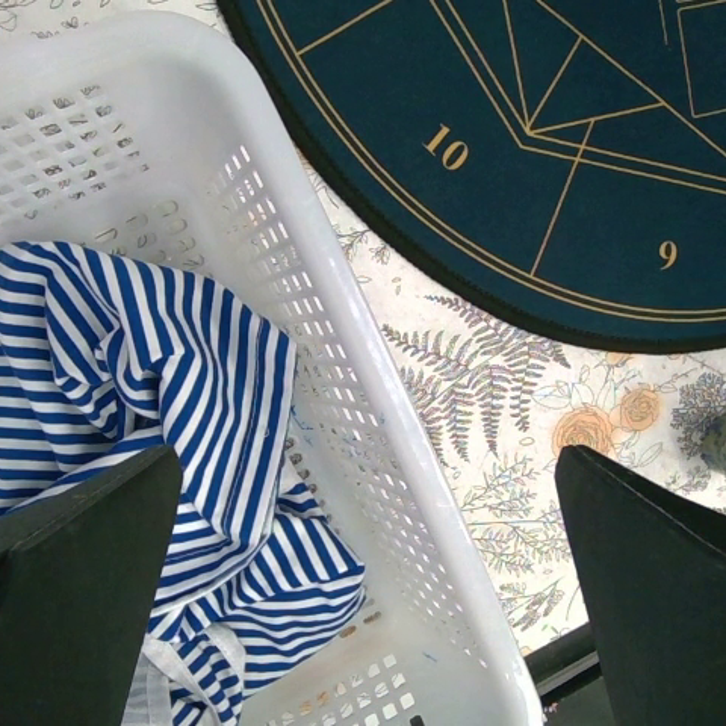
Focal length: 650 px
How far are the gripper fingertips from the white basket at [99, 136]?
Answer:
192 millimeters
